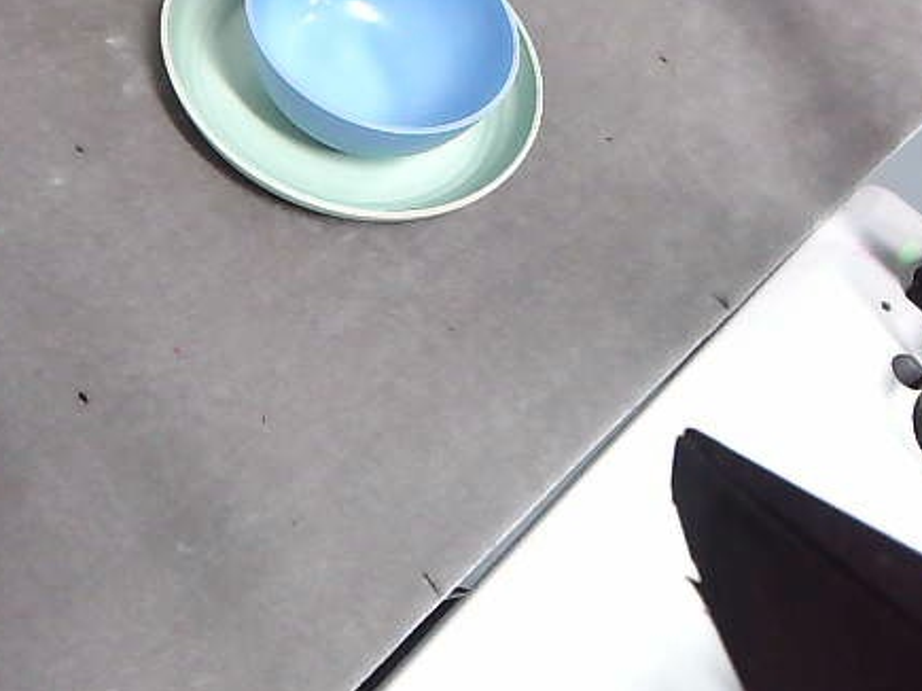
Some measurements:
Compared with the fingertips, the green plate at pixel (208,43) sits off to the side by 6.1 cm to the left.
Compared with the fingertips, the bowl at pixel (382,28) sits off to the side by 3.0 cm to the right.
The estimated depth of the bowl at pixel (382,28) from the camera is 51.5 cm.
